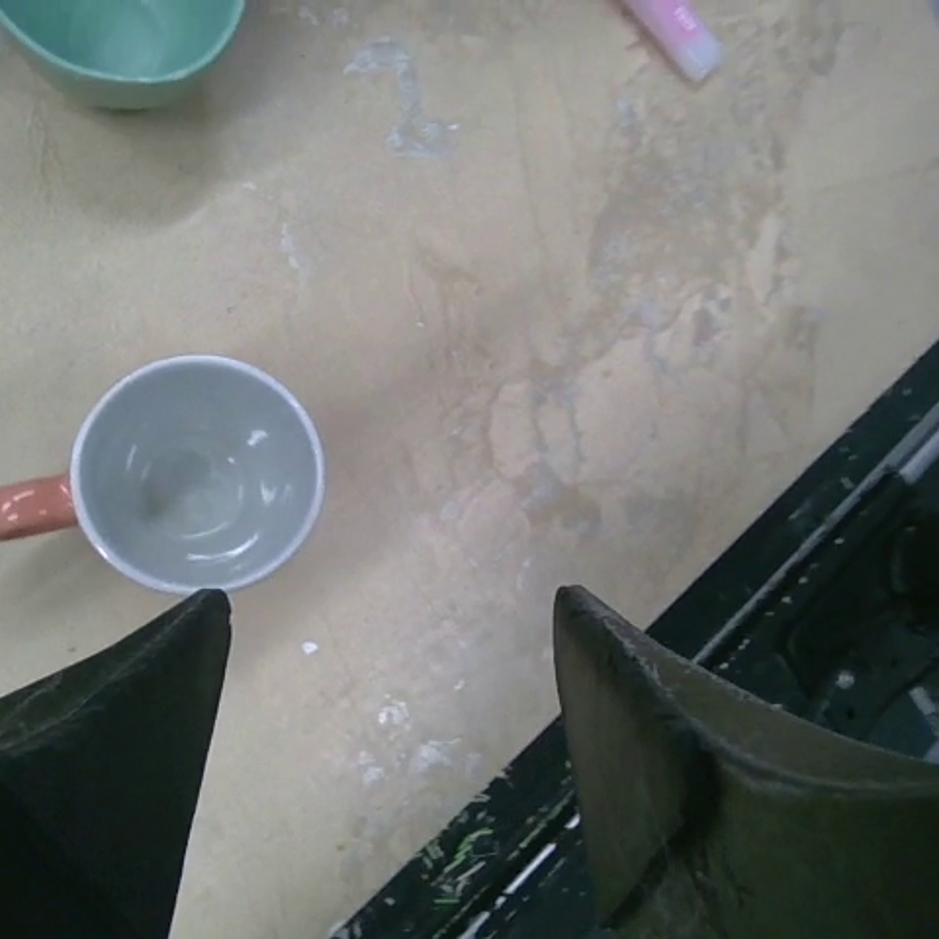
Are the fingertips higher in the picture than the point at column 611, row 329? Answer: No.
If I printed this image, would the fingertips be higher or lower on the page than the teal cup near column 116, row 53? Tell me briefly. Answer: The fingertips are lower in the image.
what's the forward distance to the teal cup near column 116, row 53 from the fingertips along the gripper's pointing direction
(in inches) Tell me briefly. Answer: I'd say 9.4 in.
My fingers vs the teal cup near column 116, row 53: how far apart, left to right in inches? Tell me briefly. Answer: Probably 4.5 in to the left.
